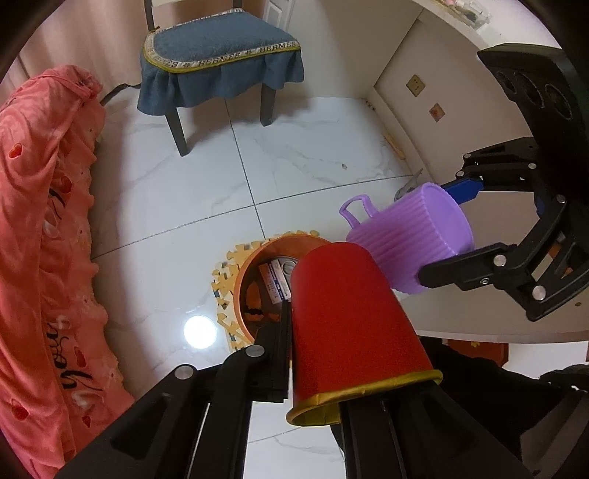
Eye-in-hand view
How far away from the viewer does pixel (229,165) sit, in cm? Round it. Estimated at 75 centimeters.
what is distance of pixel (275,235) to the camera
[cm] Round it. It's 73 centimeters away.
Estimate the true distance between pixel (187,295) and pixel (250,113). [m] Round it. It's about 0.76 meters.
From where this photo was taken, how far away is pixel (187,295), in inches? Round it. 25 inches from the camera.
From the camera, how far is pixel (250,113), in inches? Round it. Approximately 32 inches.
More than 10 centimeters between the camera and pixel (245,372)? No.
